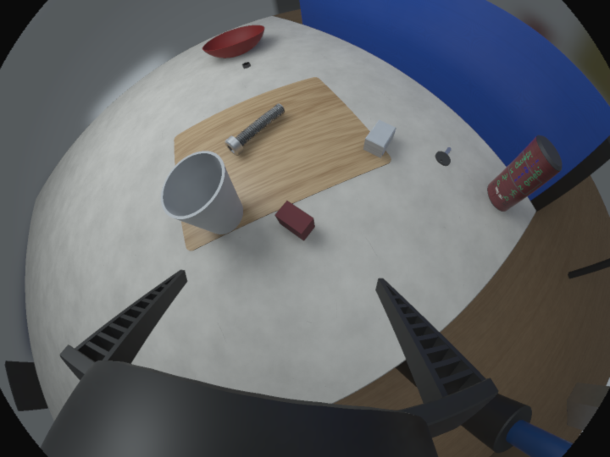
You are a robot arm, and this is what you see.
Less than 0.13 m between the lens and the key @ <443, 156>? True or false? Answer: false
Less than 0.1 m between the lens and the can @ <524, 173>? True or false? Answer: false
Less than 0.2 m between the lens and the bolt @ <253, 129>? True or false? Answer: false
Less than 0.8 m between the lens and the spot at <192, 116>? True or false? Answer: true
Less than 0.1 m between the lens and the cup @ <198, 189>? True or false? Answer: false
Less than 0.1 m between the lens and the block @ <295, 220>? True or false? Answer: false
